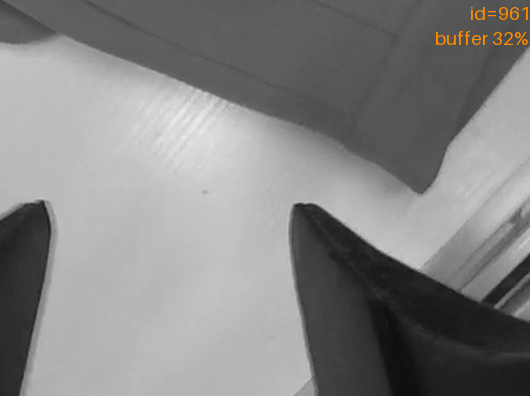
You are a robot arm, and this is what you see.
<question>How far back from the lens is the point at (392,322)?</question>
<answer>The photo places the point at (392,322) at a depth of 8.0cm.</answer>
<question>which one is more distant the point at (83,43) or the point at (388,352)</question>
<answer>Looking at the point at (83,43) and the point at (388,352), the one further back is the point at (83,43).</answer>
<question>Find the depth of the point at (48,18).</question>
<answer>From the viewpoint of this photo, the point at (48,18) is 29.2cm away.</answer>
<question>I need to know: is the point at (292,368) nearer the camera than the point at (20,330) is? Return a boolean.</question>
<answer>false</answer>
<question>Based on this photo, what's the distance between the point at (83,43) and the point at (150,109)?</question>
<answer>In the real scene, the point at (83,43) and the point at (150,109) are separated by 4.7cm, point to point.</answer>
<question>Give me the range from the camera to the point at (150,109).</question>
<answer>The scene depth at the point at (150,109) is 30.6cm.</answer>
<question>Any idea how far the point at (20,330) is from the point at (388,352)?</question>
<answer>The straight-line distance between the point at (20,330) and the point at (388,352) is 7.5cm.</answer>
